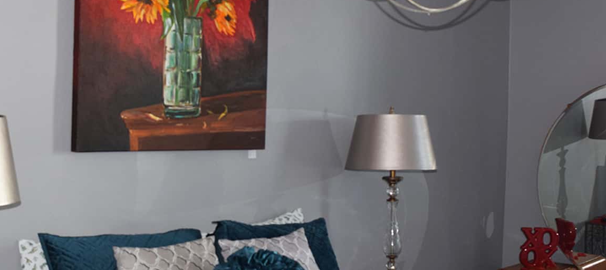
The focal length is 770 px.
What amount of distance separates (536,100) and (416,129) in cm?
162

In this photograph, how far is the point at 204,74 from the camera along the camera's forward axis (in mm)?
3074

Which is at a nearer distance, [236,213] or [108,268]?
[108,268]

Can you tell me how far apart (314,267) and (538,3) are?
262cm

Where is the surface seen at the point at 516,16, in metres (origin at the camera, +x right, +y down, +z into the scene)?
(1.34, -0.75, 4.87)

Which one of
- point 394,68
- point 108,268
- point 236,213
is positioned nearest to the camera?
point 108,268

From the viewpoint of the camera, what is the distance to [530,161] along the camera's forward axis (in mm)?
4798

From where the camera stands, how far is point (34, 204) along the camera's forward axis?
260 cm

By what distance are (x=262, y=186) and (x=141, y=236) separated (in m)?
0.79

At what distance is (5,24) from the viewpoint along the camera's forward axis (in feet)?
8.21

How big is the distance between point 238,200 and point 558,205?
2.14 m

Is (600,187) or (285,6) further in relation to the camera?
(600,187)

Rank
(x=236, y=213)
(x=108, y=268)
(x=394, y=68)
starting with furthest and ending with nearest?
(x=394, y=68) → (x=236, y=213) → (x=108, y=268)

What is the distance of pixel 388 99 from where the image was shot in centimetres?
405

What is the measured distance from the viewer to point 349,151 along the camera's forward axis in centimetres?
356

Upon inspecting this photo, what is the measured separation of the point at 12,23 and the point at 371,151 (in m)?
1.61

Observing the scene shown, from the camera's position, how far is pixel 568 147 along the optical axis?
448 cm

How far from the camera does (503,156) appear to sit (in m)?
4.88

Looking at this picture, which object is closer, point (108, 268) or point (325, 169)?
point (108, 268)

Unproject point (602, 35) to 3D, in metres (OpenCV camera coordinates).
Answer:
(1.74, -0.58, 4.51)

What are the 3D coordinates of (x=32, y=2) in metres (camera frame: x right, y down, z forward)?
(-0.90, -0.44, 2.56)

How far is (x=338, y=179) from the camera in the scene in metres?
3.79

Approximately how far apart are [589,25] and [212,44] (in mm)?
2527
